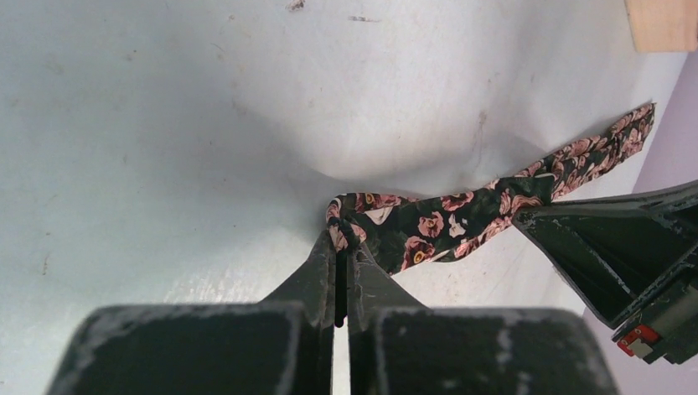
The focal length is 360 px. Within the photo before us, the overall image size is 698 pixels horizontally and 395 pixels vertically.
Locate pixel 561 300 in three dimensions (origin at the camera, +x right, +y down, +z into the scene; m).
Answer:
(0.311, 0.151, 0.521)

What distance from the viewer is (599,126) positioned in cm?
41.3

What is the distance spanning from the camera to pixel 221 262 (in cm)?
13.8

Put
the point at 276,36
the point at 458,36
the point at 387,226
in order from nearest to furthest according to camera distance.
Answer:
the point at 276,36
the point at 387,226
the point at 458,36

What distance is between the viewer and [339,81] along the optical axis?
152 millimetres

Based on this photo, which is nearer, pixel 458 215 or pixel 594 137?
pixel 458 215

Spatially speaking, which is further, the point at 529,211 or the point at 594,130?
the point at 594,130

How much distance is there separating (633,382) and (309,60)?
804 mm

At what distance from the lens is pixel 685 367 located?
0.591 meters

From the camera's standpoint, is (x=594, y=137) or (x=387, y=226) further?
(x=594, y=137)

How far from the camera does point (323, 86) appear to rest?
14.7cm

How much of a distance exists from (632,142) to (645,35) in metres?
0.161

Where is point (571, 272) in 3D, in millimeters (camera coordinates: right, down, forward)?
(128, 43, 205)

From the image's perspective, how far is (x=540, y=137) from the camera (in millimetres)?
310

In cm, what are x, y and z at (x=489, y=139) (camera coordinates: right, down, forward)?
(9.9, -4.1, 25.2)

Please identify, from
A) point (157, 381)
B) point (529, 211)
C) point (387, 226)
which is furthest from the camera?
point (529, 211)

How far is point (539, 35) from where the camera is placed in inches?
10.16

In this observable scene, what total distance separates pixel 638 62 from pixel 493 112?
345 mm

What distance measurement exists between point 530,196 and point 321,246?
0.566ft

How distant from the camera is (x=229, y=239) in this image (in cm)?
13.8

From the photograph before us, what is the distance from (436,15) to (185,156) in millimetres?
140

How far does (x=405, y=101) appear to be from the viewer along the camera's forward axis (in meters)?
0.183
